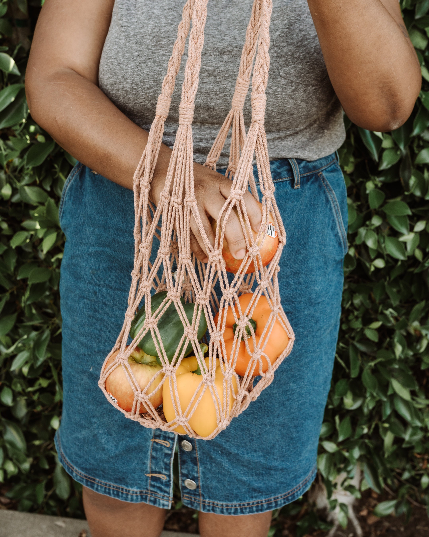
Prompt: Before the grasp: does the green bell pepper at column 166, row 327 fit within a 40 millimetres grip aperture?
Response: nope

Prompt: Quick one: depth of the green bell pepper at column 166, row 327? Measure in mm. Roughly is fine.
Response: 761 millimetres from the camera.

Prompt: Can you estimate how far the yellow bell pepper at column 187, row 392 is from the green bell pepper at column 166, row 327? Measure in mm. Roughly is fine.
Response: Best guess: 87 millimetres.

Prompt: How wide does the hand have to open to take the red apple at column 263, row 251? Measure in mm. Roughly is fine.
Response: I'd put it at 77 millimetres.

